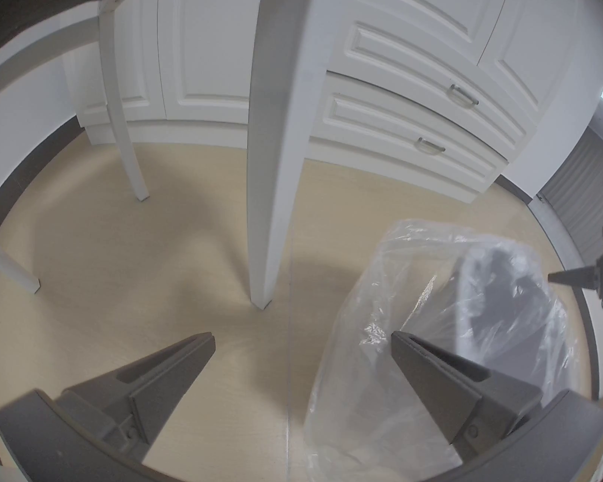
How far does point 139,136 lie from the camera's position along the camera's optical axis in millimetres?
467

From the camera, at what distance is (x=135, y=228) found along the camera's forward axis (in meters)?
0.317

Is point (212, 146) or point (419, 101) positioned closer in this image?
point (419, 101)

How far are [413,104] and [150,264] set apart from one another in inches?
28.00

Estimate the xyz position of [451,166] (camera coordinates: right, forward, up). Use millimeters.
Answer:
(531, 552, 264)

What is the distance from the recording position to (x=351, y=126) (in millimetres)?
488

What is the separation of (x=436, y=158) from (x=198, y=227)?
0.726 meters

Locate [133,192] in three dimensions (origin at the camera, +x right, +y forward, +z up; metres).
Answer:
(-0.409, 0.370, 0.119)

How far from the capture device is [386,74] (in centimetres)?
35.2

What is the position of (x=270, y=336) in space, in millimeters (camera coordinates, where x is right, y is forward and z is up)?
(-47, 268, -143)

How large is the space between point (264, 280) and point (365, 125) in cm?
51.3

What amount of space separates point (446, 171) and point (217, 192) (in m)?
0.749

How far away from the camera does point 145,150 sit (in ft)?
1.541

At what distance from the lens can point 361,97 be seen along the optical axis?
414 mm

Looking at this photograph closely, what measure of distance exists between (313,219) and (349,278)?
15.6 cm

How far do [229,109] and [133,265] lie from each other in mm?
447

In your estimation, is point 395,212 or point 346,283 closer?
point 346,283

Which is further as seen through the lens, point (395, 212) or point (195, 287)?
point (395, 212)

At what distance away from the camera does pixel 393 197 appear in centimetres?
56.5

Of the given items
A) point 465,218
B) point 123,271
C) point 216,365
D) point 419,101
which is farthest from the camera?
point 465,218

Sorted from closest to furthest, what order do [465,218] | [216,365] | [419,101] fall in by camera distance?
[216,365] < [419,101] < [465,218]

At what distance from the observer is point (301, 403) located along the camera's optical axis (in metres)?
0.219

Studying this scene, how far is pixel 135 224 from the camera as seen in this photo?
1.059ft
